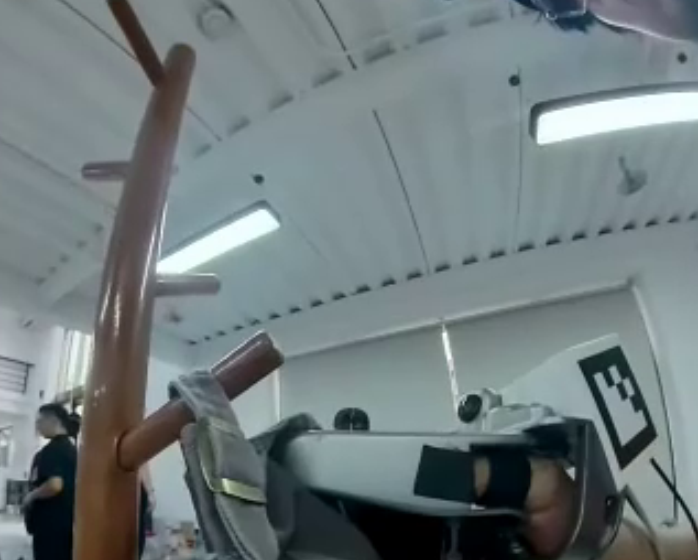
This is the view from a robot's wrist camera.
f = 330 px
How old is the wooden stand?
Can't tell from the photo.
Which of the point at (78,362) and the peg seen at (247,364) is at the greater distance from the camera?
The point at (78,362), I'd say.
Is the point at (410,133) or the point at (249,408) the nearer one?
The point at (410,133).
How far back from the lens is the point at (126,153)? A rough figure will do.
The camera is 1.6 m from the point at (126,153).
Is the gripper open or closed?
Can't tell; its jaws aren't clearly visible.
Depth-wise, which is further back, the point at (225,331) or the point at (34,162)?
My answer is the point at (225,331).
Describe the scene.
A low, upward-looking view of an indoor room with a white ribbed ceiling and long bright lights. A brown wooden stand with several pegs is on the left, with a grey strap hanging from one of them. A person in dark clothes stands in the background, and a device with a black and white square marker is at the lower right.
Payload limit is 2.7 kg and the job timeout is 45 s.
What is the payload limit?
The payload limit is 2.7 kg.
